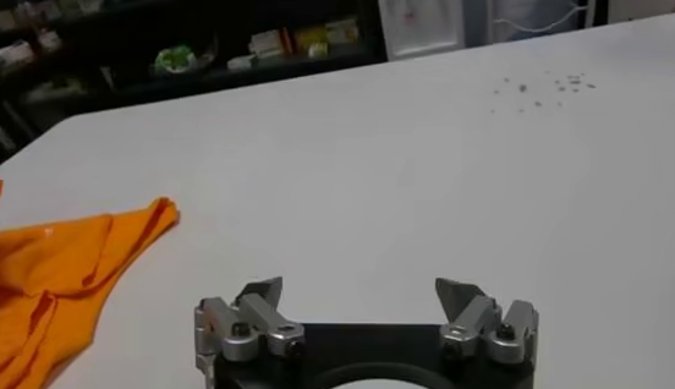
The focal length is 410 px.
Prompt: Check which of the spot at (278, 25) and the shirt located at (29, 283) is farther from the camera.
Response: The spot at (278, 25).

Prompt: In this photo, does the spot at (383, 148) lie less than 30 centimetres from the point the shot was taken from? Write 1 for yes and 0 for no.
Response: 0

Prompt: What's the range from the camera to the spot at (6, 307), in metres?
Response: ~0.379 metres.

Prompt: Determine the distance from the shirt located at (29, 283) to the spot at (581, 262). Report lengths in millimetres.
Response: ~488 millimetres.

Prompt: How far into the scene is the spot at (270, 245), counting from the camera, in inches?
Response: ~14.4 inches.

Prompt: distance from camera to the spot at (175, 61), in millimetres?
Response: ~1907 millimetres.

